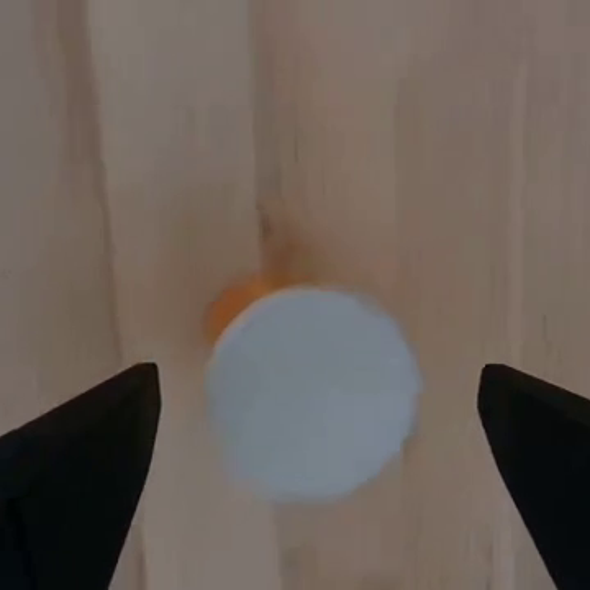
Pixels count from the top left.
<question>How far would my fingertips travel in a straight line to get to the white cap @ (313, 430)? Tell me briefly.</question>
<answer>The Euclidean distance from the gripper fingertips to the white cap @ (313, 430) is 0.4 inches.</answer>
